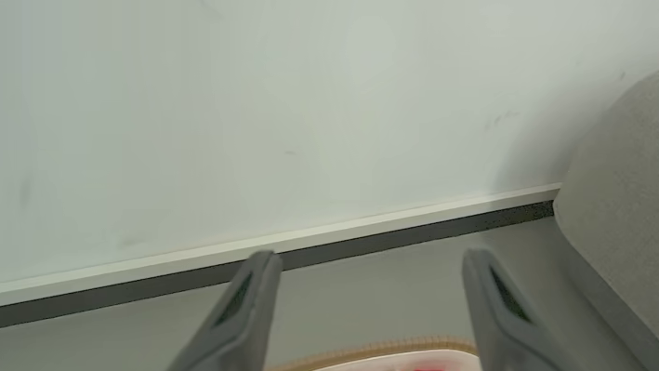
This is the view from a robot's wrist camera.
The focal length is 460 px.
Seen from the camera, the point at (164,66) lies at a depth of 459 millimetres.
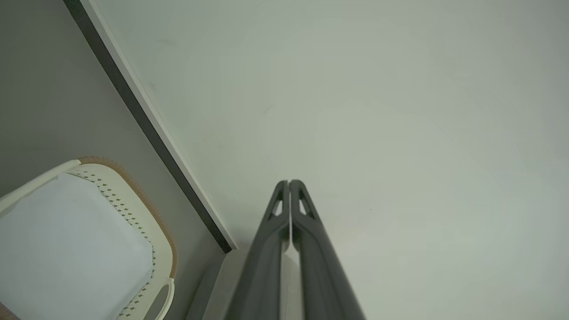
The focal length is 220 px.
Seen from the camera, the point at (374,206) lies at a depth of 700 millimetres.
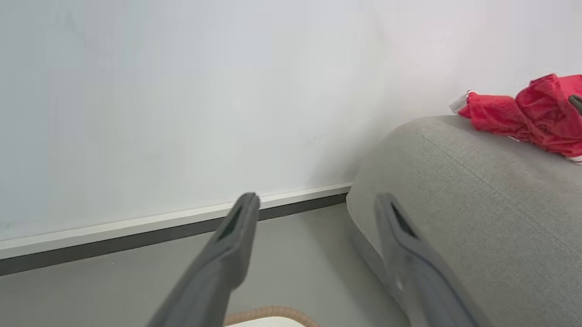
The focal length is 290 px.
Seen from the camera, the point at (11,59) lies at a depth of 306 millimetres.
